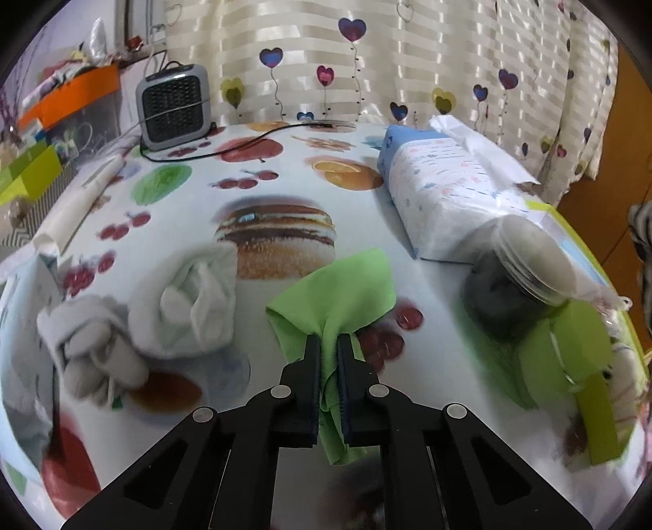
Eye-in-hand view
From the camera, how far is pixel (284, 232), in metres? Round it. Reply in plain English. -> Along the camera's viewing axis, pixel (284, 232) is 0.19 metres out.
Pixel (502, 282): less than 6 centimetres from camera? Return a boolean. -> False
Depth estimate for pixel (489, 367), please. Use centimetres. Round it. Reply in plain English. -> Looking through the camera, pixel (489, 367) is about 13 centimetres away.
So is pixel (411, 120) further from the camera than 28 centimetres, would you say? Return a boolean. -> True
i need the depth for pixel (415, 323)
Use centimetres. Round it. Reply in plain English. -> In camera coordinates, pixel (415, 323) has a depth of 15 centimetres.
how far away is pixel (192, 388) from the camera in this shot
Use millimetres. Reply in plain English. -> Seen from the camera, pixel (192, 388) lies at a depth of 110 millimetres.
